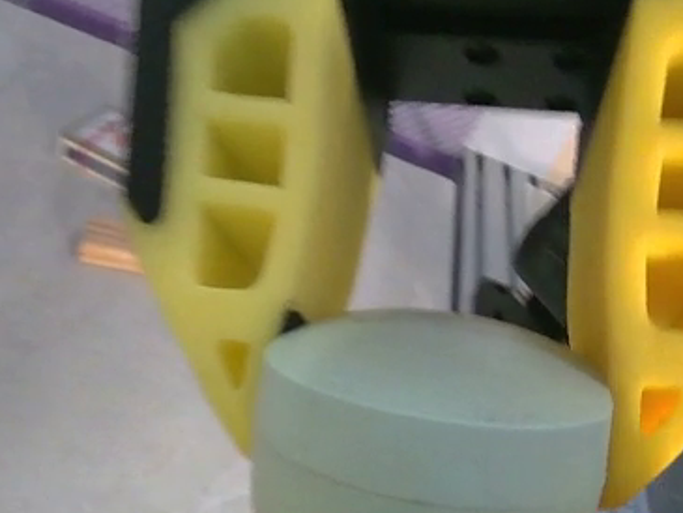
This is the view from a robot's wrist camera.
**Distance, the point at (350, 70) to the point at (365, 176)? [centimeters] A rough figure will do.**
2 cm

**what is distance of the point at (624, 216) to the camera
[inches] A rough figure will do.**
3 in

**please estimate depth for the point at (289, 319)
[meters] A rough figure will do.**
0.09 m

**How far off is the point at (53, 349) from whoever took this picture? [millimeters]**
388 mm

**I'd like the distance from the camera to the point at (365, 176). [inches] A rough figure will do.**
5 in

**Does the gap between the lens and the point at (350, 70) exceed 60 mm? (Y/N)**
Y

